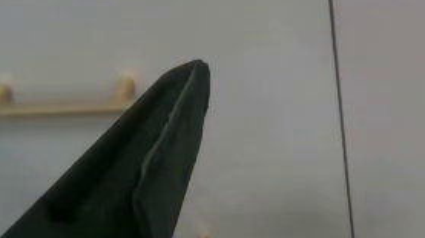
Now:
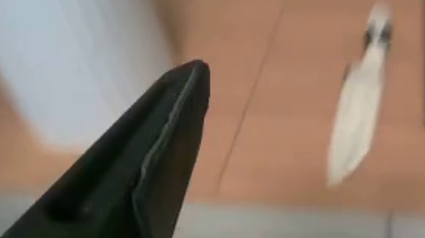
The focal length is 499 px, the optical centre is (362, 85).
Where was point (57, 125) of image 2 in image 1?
out of view
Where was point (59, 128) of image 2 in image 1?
out of view
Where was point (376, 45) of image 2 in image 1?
out of view
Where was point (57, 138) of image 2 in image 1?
out of view
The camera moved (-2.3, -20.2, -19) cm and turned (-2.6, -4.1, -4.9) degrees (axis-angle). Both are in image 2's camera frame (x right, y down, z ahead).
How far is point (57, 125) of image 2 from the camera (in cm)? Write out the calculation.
Same point in image 1: out of view, so can't triangulate
Estimated depth ≈ 45.5 cm
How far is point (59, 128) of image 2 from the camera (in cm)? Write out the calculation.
Same point in image 1: out of view, so can't triangulate
Estimated depth ≈ 45.8 cm
